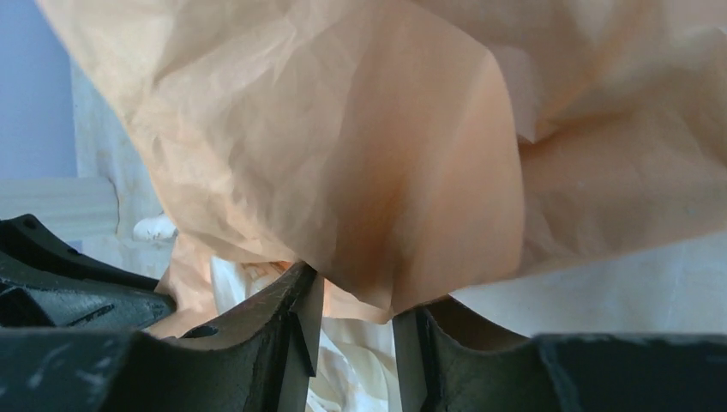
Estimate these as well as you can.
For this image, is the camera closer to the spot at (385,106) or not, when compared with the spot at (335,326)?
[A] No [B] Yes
[B] Yes

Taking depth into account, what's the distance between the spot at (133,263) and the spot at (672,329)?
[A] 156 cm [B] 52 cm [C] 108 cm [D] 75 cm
[B] 52 cm

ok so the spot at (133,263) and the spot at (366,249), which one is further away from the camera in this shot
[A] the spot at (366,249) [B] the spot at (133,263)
[B] the spot at (133,263)

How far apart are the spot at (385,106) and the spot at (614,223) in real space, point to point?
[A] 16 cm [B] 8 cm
[B] 8 cm

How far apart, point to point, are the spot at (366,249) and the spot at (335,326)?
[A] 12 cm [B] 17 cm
[A] 12 cm

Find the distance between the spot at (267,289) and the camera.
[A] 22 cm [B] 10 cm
[B] 10 cm

